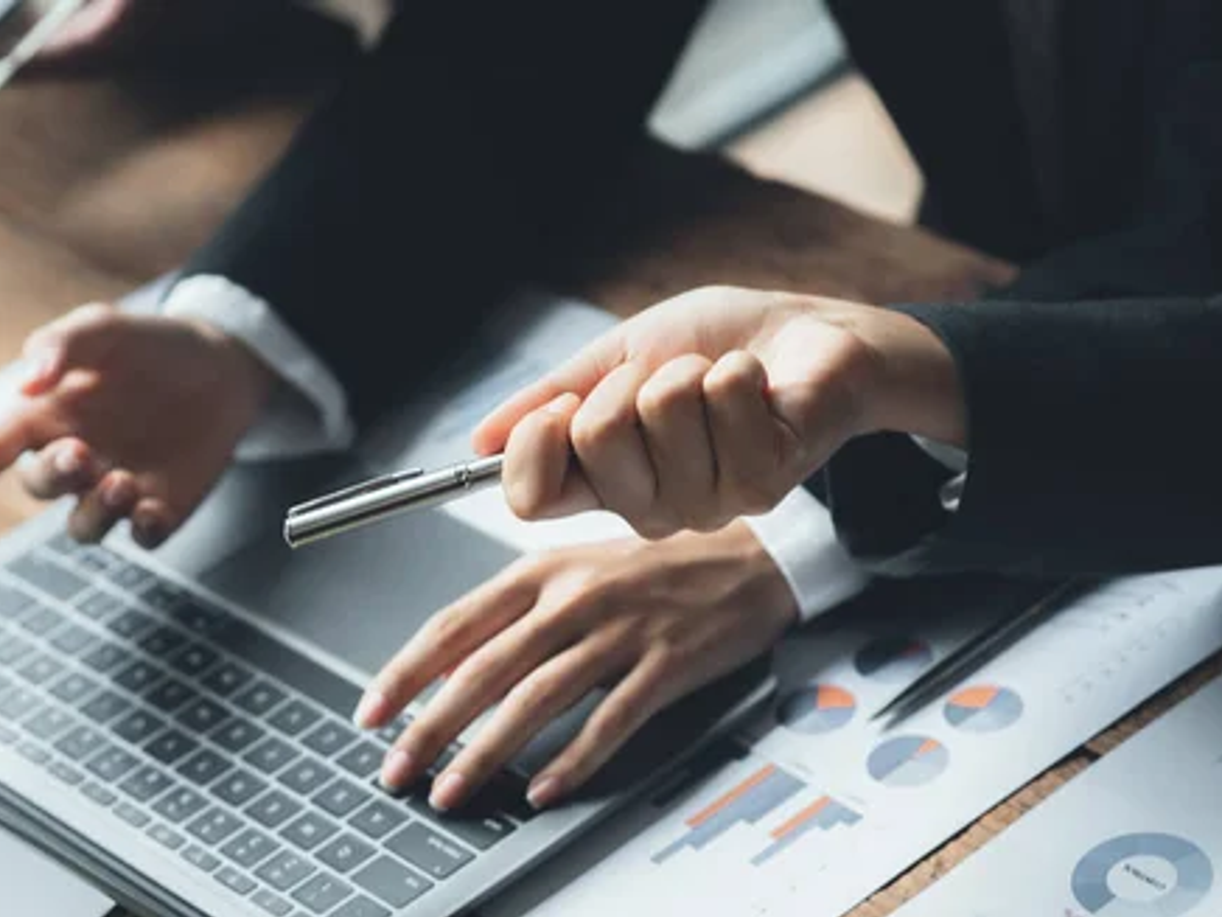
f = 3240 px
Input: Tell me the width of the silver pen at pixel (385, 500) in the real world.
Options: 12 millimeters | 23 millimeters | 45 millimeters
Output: 12 millimeters
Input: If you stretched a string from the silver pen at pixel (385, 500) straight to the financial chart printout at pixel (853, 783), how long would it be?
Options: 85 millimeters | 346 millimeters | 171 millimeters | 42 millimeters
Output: 171 millimeters
